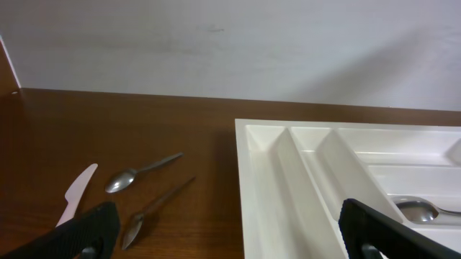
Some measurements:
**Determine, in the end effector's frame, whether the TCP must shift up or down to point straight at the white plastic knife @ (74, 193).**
down

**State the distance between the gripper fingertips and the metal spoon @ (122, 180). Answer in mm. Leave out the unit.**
278

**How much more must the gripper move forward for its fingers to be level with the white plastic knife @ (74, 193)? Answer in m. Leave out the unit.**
0.174

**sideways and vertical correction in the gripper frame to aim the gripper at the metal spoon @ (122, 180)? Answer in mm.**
left by 152; down by 134

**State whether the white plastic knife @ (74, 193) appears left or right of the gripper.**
left

